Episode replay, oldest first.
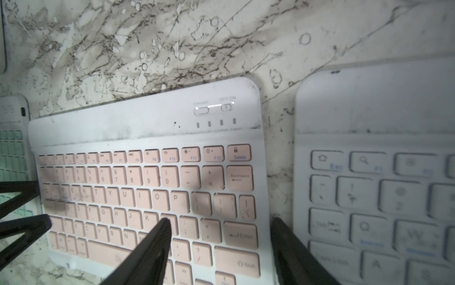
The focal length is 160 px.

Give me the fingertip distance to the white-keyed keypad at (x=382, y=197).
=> roughly 8.2 cm
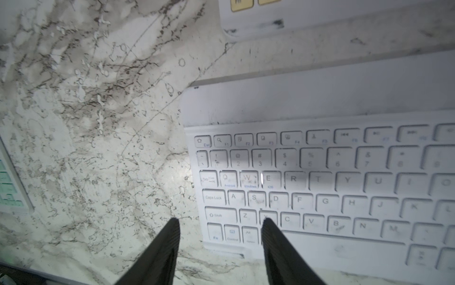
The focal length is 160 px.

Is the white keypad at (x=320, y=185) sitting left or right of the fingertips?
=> right
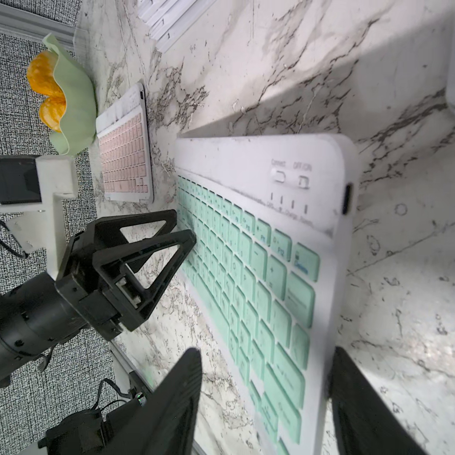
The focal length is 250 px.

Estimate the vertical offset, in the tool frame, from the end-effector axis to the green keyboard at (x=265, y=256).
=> up 2.1 cm
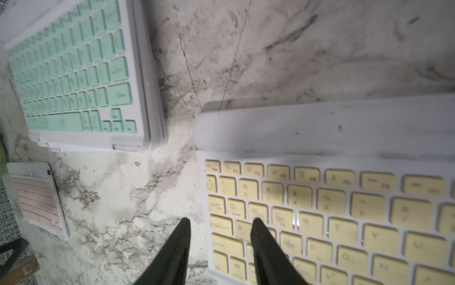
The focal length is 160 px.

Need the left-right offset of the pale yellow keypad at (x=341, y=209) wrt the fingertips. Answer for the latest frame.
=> right 7.4 cm
